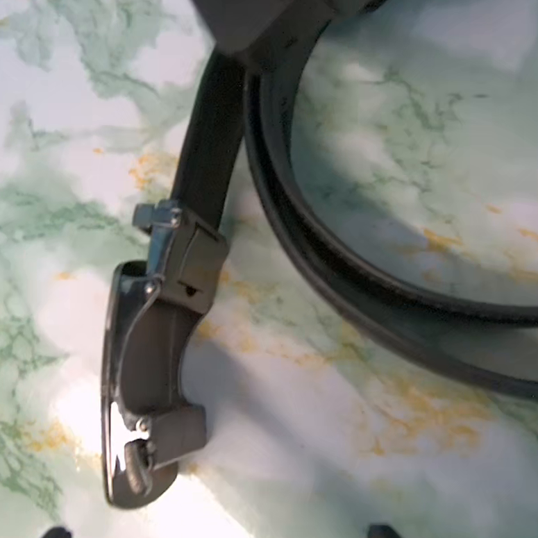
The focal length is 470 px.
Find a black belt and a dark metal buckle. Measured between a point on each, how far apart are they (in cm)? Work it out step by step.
Black belt: pixel (183, 225), depth ~ 13.8 cm
Dark metal buckle: pixel (155, 428), depth ~ 13.8 cm
Offset in the image plane ~ 5.7 cm
Depth offset = 13.8 - 13.8 = 0.0 cm
Total distance = sqrt(offset in the image plane**2 + depth offset**2) = sqrt(5.7**2 + 0.0**2) = 5.7 cm
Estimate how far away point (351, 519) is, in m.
0.145
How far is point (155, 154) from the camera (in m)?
0.186
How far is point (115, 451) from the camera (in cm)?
13.6
